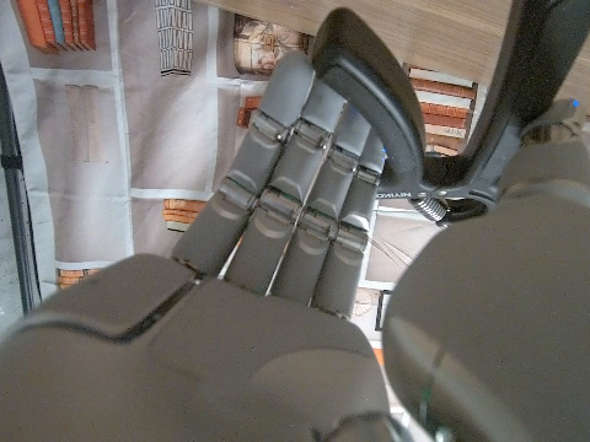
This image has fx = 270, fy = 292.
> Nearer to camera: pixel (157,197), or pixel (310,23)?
Pixel (310,23).
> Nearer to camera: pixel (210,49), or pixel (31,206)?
Pixel (210,49).
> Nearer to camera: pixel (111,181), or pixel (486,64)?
Pixel (486,64).
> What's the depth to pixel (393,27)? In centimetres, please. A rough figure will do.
Approximately 40 cm.
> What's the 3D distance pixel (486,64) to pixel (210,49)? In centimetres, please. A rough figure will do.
Approximately 48 cm.
